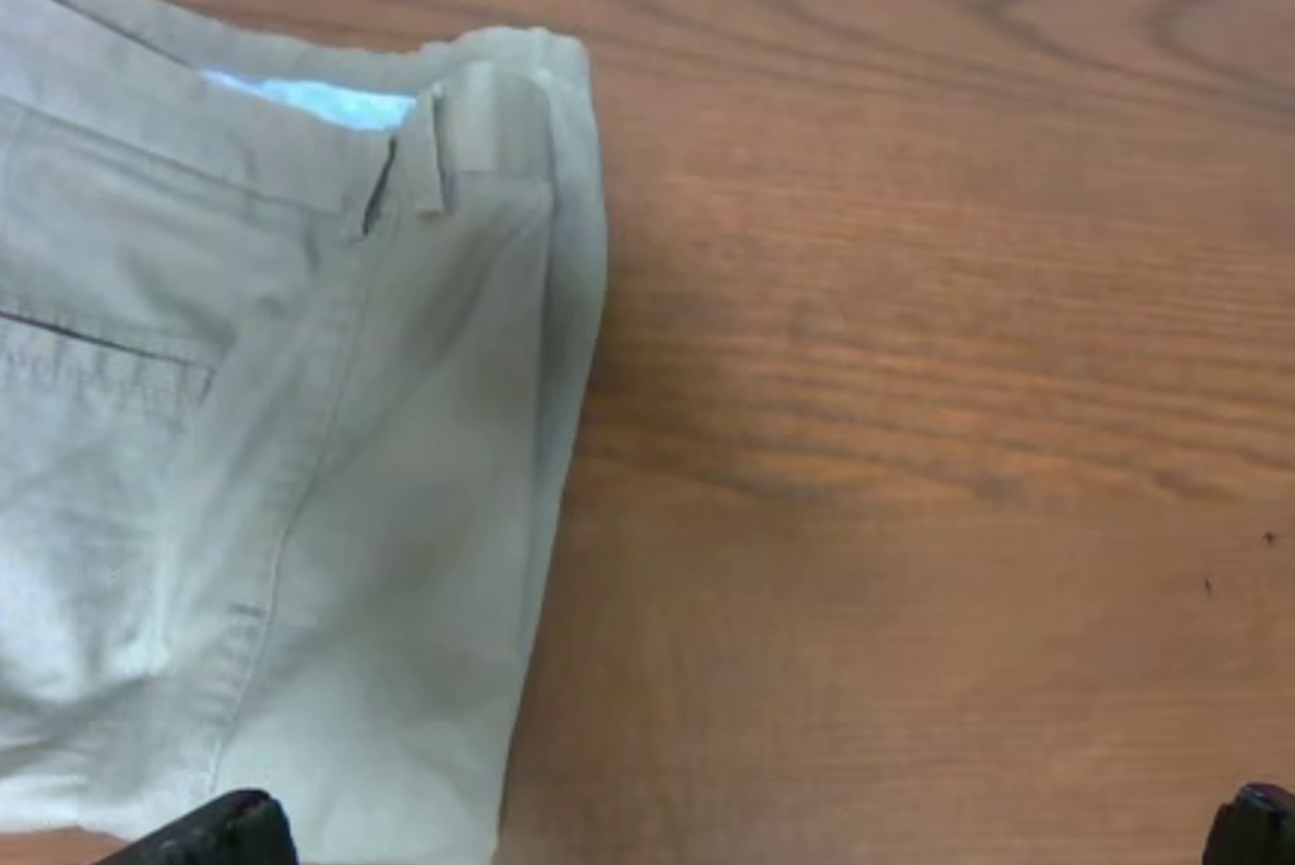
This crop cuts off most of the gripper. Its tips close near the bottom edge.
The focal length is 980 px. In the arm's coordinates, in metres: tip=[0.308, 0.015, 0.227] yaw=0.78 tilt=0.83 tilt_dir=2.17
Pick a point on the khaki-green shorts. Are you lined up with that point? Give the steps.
Khaki-green shorts: at (198, 252)
Where the gripper would land if lowered vertically: (606, 850)
Error right in the picture ~ -0.147 m
Error up in the picture ~ 0.182 m
Picture right, in the arm's axes = (cos(yaw), sin(yaw)) = (cos(0.78), sin(0.78)) = (0.711, 0.703)
Picture up, in the arm's axes = (-sin(yaw), cos(yaw)) = (-0.703, 0.711)
Move = error right * picture right + error up * picture up = -0.147 * (0.711, 0.703) + 0.182 * (-0.703, 0.711) = (-0.232, 0.026) m
Target = tip + move = (0.308, 0.015) + (-0.232, 0.026) = (0.076, 0.041) m
Length of the move = sqrt((-0.232)**2 + 0.026**2) = 0.233 m
Lined up (within 0.02 m)? 0.233 >= 0.02, so no
